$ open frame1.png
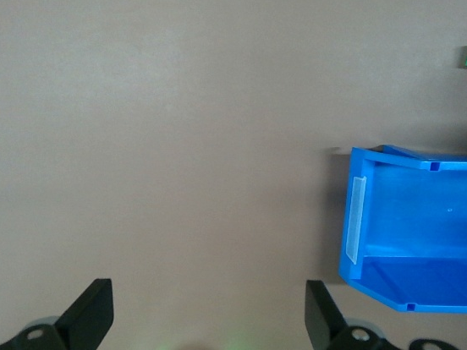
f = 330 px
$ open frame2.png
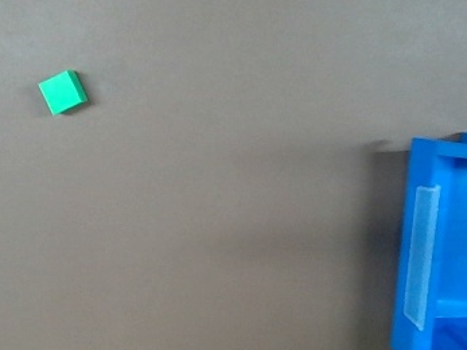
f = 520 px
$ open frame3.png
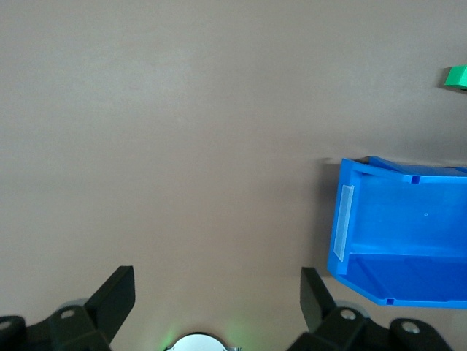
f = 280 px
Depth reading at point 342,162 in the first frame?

It's 60.3 centimetres away.

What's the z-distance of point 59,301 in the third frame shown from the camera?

Close to 68.9 centimetres.

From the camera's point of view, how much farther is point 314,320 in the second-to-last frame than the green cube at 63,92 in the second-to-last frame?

Depth difference is 10.5 centimetres.

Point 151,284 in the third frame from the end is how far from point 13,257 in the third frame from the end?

Roughly 28.7 centimetres.

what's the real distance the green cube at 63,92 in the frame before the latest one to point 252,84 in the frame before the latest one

Approximately 19.8 centimetres.

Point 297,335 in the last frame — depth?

69.1 centimetres.

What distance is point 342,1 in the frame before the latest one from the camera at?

Maybe 57.2 centimetres.

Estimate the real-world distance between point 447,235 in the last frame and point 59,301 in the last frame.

Close to 91.4 centimetres.

